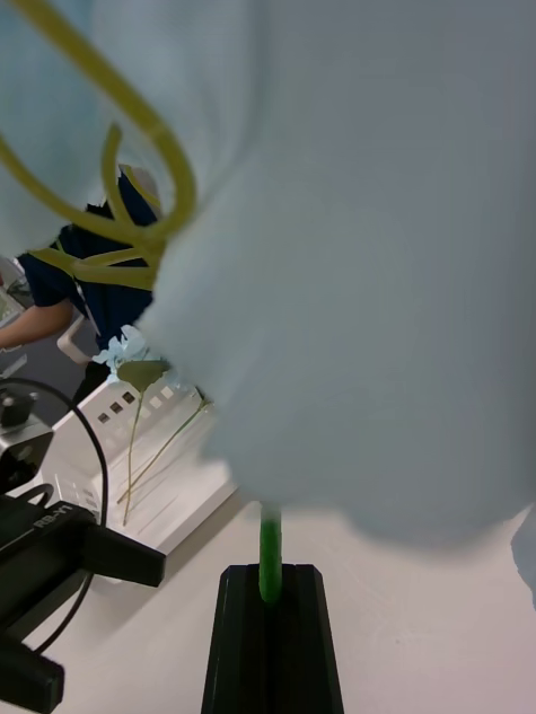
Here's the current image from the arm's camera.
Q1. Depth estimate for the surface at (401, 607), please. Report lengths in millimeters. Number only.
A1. 399

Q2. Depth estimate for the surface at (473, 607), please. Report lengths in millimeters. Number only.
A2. 374

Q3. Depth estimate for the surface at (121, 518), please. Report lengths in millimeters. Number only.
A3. 626

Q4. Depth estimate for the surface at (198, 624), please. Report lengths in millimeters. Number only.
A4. 478

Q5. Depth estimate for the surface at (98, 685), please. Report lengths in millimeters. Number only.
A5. 483

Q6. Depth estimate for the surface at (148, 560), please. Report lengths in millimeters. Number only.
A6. 301

